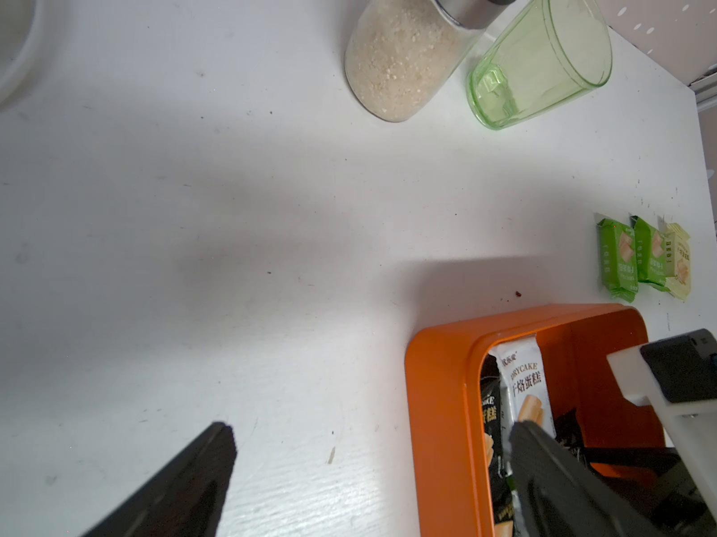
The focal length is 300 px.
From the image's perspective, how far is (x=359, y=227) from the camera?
19.2 cm

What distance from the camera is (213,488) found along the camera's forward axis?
8.7 centimetres

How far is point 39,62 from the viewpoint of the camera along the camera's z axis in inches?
5.35

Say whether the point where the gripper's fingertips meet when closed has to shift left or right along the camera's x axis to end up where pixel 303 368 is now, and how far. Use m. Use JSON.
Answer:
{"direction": "left", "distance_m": 0.035}

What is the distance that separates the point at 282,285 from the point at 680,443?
0.219 meters

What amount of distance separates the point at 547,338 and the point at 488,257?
0.298ft

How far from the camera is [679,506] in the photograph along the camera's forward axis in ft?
0.540

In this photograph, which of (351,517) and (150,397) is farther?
(351,517)

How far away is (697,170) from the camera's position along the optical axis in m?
0.465

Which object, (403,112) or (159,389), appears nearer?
(159,389)

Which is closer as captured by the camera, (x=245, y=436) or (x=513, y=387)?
(x=245, y=436)

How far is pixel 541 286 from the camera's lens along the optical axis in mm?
263

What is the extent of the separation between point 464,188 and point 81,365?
0.803ft

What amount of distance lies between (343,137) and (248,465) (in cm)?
18.1

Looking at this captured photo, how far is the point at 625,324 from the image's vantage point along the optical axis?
0.753 ft

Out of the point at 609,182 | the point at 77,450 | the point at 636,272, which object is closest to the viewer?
the point at 77,450

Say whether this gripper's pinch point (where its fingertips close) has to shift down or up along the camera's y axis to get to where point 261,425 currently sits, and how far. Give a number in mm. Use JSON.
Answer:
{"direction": "down", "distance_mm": 26}

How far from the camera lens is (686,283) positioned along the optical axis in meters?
0.363

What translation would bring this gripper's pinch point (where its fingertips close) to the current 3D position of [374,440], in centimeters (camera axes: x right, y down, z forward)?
(0.5, 4.8, 8.6)

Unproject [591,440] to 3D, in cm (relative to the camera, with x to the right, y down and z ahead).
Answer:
(20.6, 14.1, 25.6)

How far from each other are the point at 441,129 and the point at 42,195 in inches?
9.11

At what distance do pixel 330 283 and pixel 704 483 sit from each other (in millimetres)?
206

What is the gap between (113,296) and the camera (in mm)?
138

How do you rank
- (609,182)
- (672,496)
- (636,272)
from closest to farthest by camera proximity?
1. (672,496)
2. (636,272)
3. (609,182)

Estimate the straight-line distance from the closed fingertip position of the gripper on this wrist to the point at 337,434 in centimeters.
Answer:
8.8

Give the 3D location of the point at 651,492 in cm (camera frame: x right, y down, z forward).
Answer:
(18.1, 13.0, 17.8)

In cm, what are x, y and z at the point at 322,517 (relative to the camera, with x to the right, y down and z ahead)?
(-1.9, 12.5, 16.5)
